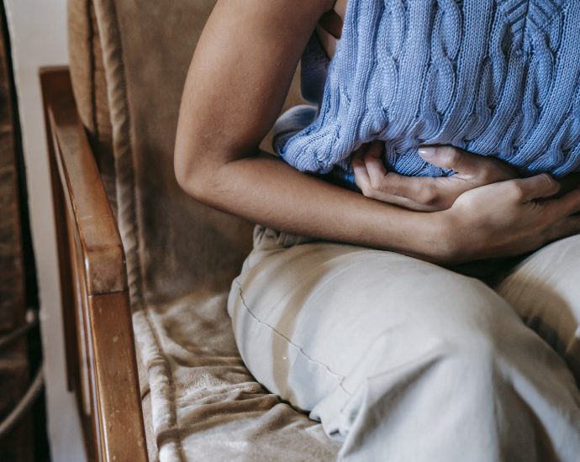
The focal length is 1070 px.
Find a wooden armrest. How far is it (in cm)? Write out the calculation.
Position in the image: (84, 192)
Edges: (49, 68), (113, 291)
Apparent size = sqrt((113 - 49)^2 + (291 - 68)^2) = 232 px
Real size: about 24.0 cm
Distance = focal length * real size / apparent size = 1070 * 24.0 / 232 = 110.7 cm
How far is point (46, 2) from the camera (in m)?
1.527
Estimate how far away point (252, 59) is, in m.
1.088
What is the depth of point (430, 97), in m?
1.027
